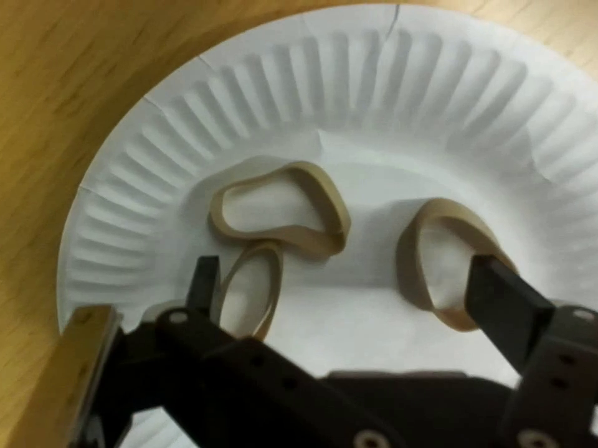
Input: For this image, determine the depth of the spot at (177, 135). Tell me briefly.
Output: The z-distance from the camera to the spot at (177, 135) is 6.2 in.
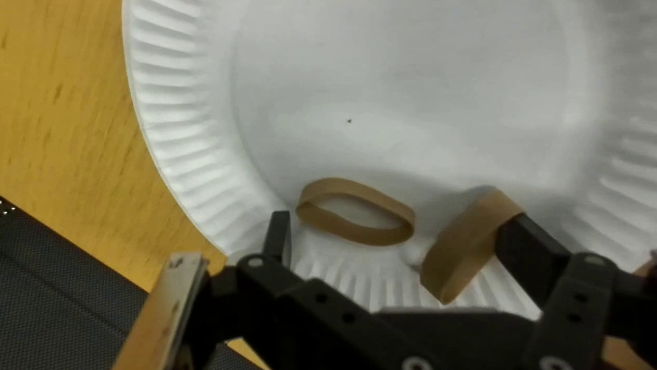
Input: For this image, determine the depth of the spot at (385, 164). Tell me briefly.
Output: The z-distance from the camera to the spot at (385, 164) is 6.7 in.
